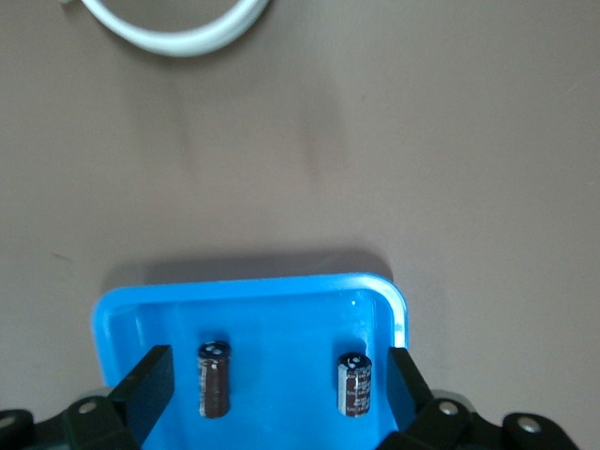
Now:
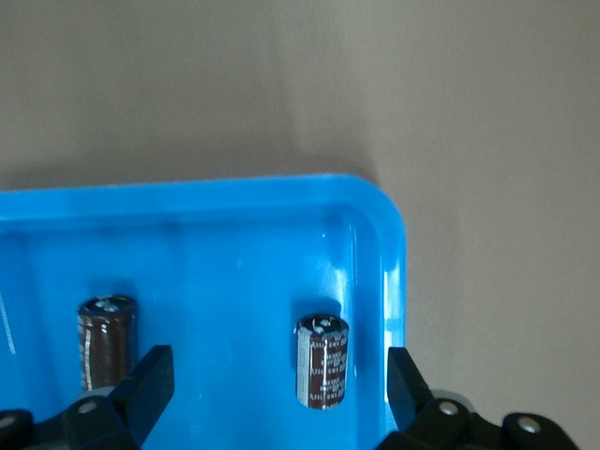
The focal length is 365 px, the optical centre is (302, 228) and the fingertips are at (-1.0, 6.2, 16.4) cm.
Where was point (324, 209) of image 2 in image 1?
[354, 290]
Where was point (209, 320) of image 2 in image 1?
[278, 357]
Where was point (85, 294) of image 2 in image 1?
[199, 341]
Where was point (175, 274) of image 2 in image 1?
[256, 328]
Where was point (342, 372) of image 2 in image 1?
[368, 393]
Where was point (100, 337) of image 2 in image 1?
[211, 371]
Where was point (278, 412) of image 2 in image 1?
[325, 418]
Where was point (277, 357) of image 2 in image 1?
[323, 381]
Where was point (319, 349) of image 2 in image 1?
[352, 379]
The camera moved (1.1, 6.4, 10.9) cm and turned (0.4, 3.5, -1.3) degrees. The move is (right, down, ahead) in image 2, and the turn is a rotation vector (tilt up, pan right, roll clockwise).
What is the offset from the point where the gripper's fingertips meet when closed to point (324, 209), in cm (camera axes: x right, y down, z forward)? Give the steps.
Match in image 1: (354, 290)
Lens distortion: small
Corrected for the turn = (354, 290) rotated by (-0.4, -3.5, 1.3) degrees = (330, 293)
Disparity in y = 293 - 209 = 84 px
Pixels from centre = 293 - 228 = 65 px
Depth = (focal length * move down - pixels from centre * move ahead) / disparity = (365 * 6.4 - 65 * 10.9) / 84 = (2336 - 708.5) / 84 = 1627.5 / 84 = 19.4 cm
Right of the camera = (x - centre x) * depth / focal length = (324 - 302) * 19.4 / 365 = 1.2 cm
Down from the camera = (y - centre y) * depth / focal length = (209 - 228) * 19.4 / 365 = -1.0 cm
Offset = (right, down, depth) - fingertips = (1.2, -1.0, 19.4) - (-1.0, 6.2, 16.4) = (2.2, -7.2, 3.0) cm
Between the fingers? no
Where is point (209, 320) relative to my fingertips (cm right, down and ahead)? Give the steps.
Match in image 1: (278, 357)
Lens distortion: small
Corrected for the turn = (278, 357) rotated by (-0.4, -3.5, 1.3) degrees = (252, 360)
Disparity in x = 252 - 209 = 43 px
Pixels from centre = 252 - 302 = -50 px
Depth = (focal length * move right - pixels from centre * move ahead) / disparity = (365 * 1.1 - (-50) * 10.9) / 43 = (401.5 - (-545)) / 43 = 946.5 / 43 = 22.0 cm
Right of the camera = (x - centre x) * depth / focal length = (209 - 302) * 22.0 / 365 = -5.6 cm
Down from the camera = (y - centre y) * depth / focal length = (320 - 228) * 22.0 / 365 = 5.5 cm
Offset = (right, down, depth) - fingertips = (-5.6, 5.5, 22.0) - (-1.0, 6.2, 16.4) = (-4.6, -0.7, 5.6) cm
Between the fingers? no
